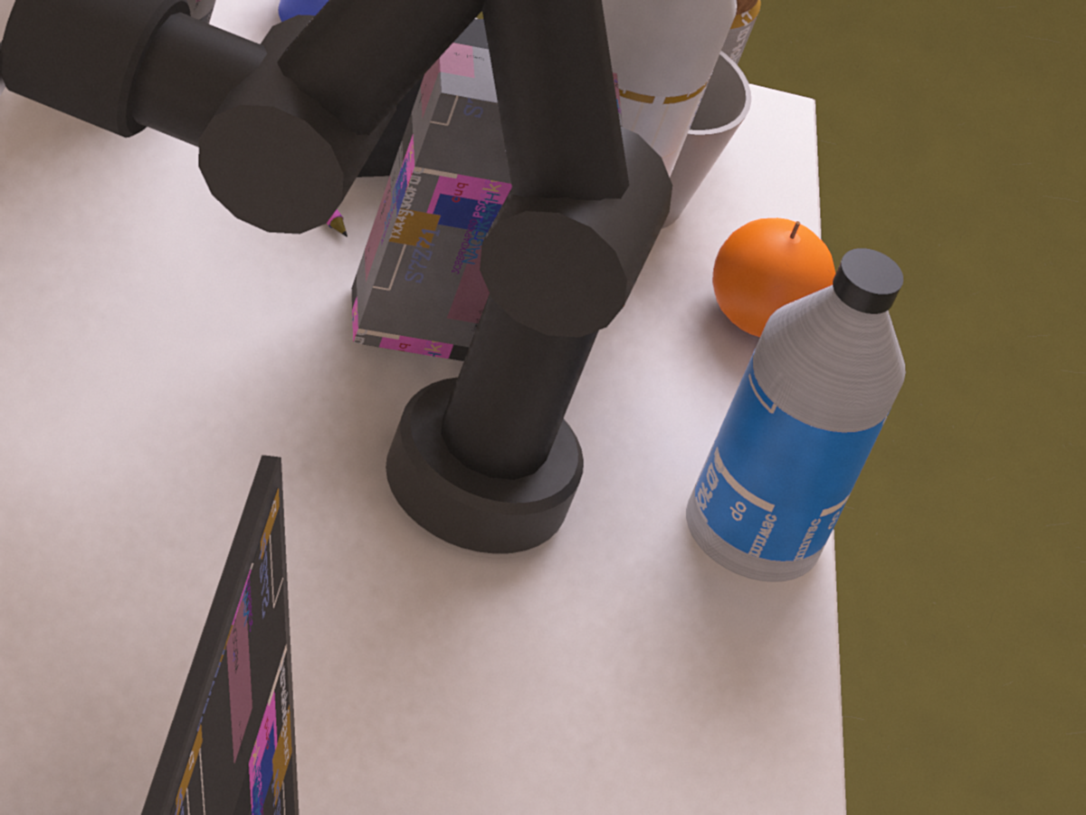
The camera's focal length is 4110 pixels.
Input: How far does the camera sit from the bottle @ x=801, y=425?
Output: 1.91 m
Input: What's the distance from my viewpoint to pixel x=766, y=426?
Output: 1.92 m
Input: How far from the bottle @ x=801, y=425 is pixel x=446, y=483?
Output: 0.17 m
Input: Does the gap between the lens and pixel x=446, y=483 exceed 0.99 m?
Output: yes
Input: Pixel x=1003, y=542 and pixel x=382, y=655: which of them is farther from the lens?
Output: pixel x=1003, y=542
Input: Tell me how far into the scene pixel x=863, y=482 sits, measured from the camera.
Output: 3.39 m
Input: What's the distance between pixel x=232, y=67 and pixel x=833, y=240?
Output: 1.83 m
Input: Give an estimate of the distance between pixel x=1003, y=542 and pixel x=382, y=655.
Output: 1.58 m
